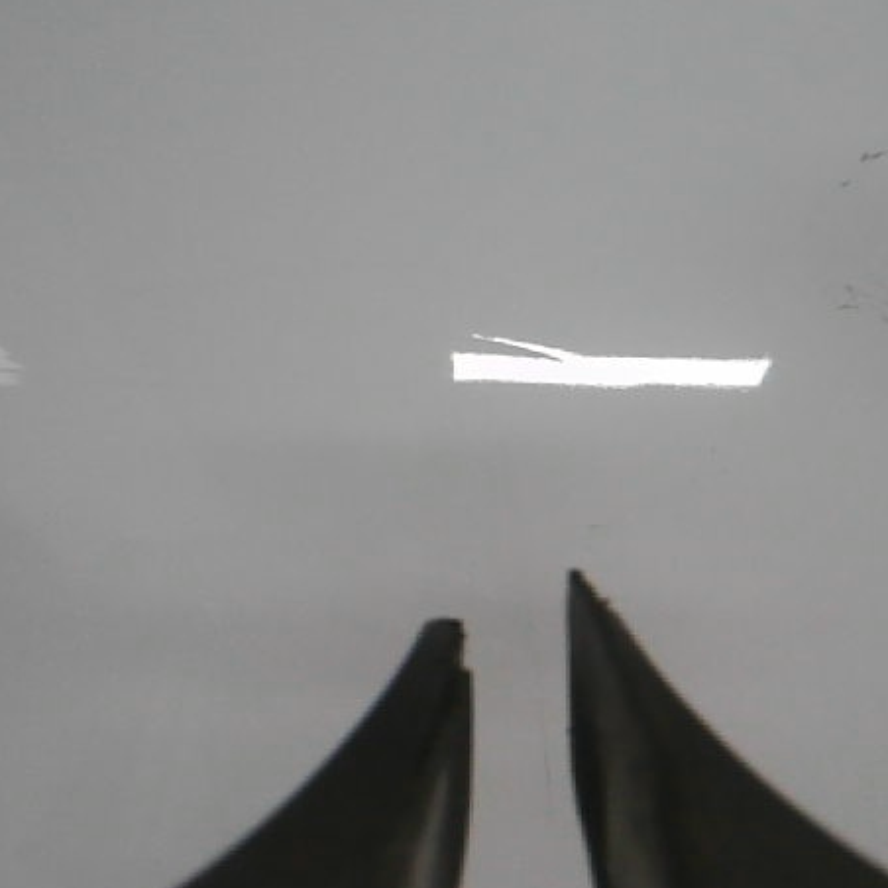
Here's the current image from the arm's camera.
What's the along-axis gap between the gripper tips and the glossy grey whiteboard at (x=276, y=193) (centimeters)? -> That'd be 29.4 centimeters.
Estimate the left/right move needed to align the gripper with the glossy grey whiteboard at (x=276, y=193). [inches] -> Roughly 3.8 inches to the left for the glossy grey whiteboard at (x=276, y=193).
